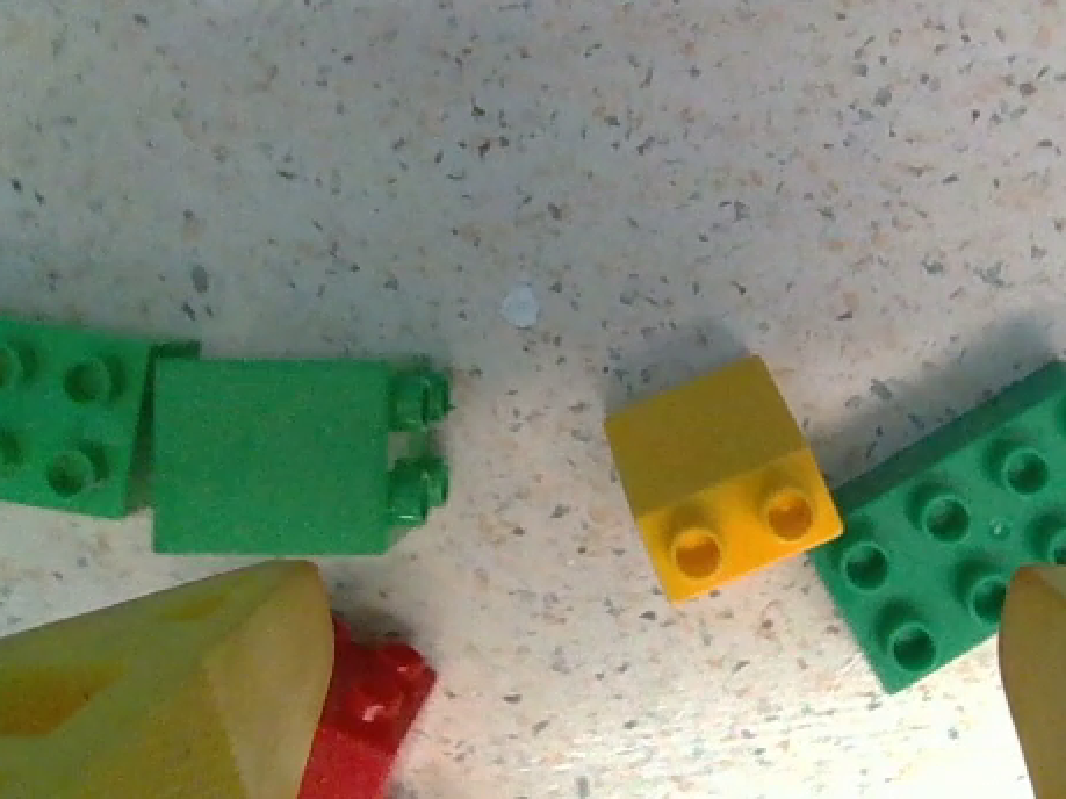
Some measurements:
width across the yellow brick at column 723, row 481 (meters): 0.031
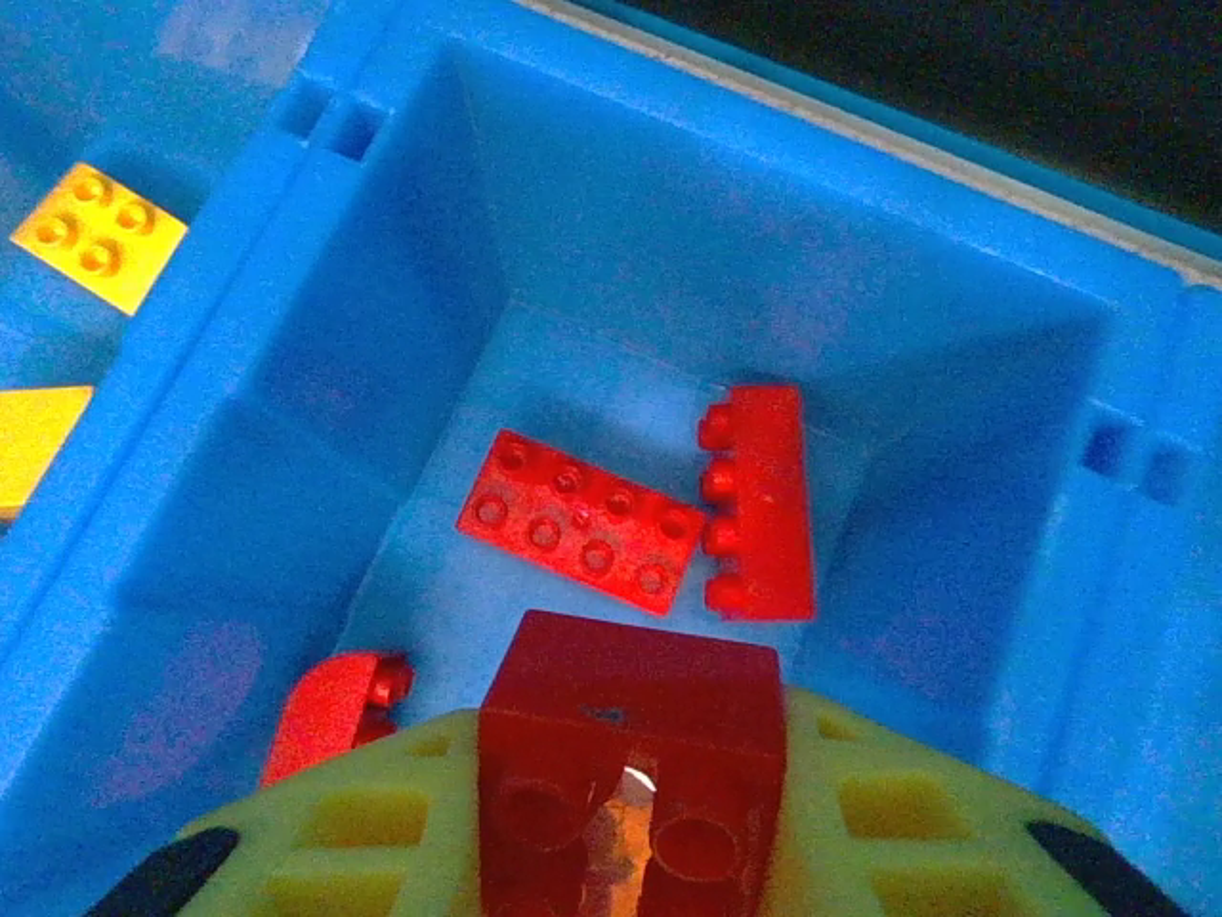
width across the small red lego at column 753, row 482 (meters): 0.026
